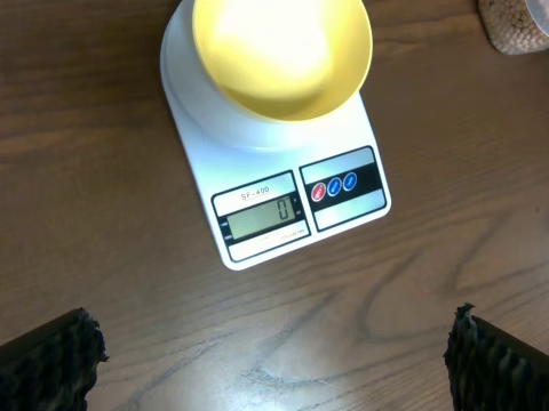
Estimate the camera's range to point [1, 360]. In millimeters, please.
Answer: 67 millimeters or so.
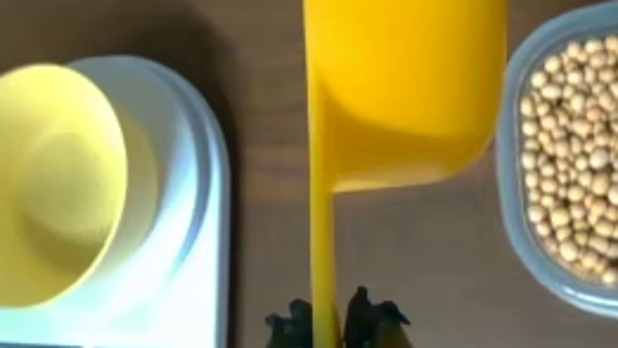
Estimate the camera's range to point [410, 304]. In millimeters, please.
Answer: 380 millimeters or so.
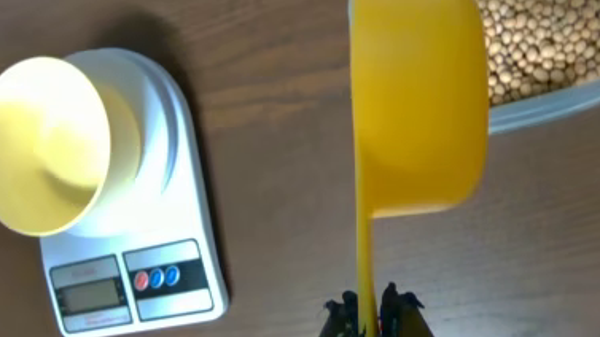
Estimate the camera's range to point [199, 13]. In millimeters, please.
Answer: 416 millimeters or so.
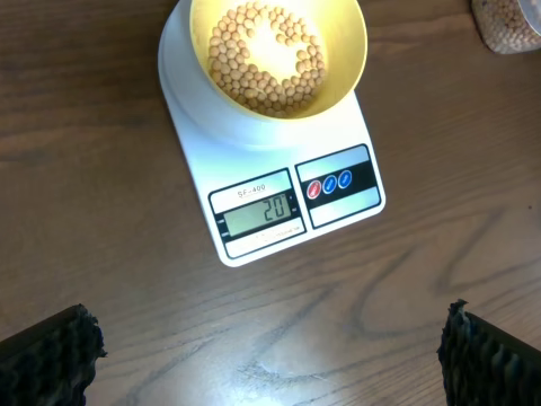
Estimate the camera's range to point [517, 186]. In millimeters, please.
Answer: 370 millimeters or so.
